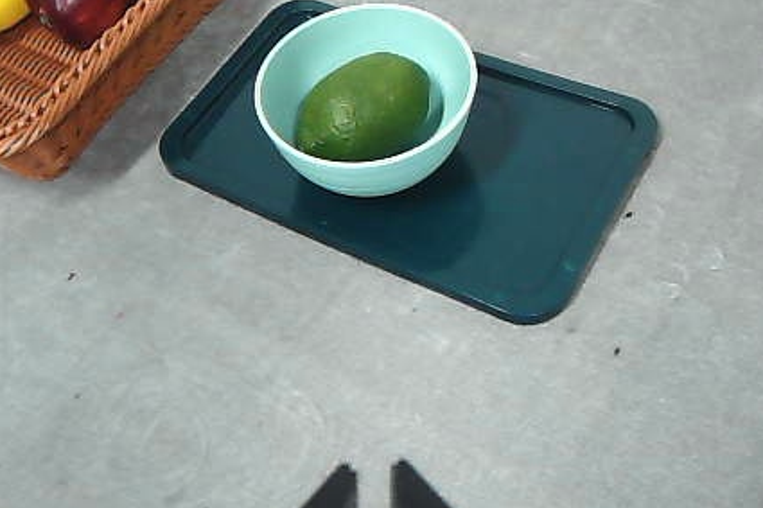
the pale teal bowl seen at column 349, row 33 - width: 11 cm.
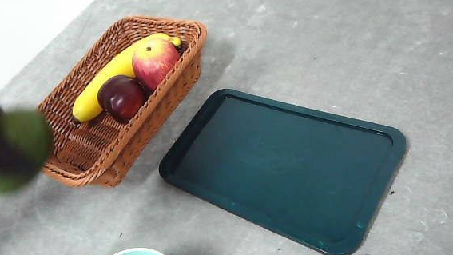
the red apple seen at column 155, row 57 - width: 6 cm.
